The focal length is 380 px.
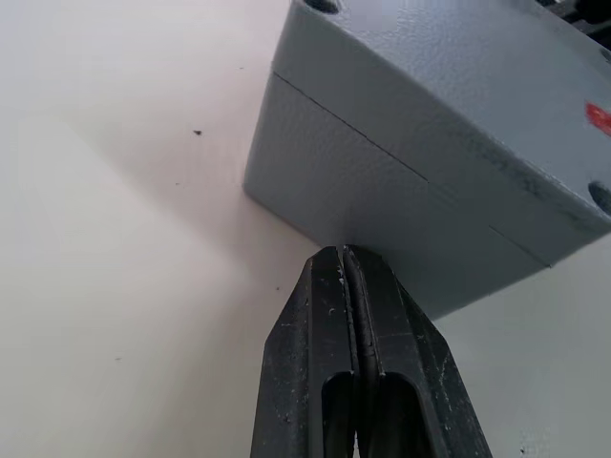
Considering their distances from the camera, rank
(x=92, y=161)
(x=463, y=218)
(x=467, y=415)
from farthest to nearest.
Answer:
(x=92, y=161) > (x=463, y=218) > (x=467, y=415)

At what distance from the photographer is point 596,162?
0.067 metres

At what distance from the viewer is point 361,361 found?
0.203 feet

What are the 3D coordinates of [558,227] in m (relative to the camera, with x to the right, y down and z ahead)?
(0.043, 0.000, 0.064)

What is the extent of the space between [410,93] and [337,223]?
3.9cm

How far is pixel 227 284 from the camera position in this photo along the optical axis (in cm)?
9.7

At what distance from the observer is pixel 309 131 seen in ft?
0.249

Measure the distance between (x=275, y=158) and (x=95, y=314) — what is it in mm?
54

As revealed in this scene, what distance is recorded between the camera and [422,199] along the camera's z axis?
0.076m

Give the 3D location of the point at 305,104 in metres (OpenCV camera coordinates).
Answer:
(0.000, -0.024, 0.072)

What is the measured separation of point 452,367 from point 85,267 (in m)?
0.082

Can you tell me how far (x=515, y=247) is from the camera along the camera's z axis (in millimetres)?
73

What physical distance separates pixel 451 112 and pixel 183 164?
78 millimetres

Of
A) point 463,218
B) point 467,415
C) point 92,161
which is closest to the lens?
point 467,415

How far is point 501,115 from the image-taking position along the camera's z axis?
0.065 meters

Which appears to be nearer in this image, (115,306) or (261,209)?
(115,306)

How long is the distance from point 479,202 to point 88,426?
0.088 m

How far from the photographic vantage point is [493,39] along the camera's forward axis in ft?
0.269

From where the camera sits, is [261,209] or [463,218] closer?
[463,218]

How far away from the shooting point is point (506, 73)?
0.075m

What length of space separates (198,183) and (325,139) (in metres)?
0.049

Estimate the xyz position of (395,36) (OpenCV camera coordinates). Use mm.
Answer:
(16, -33, 65)
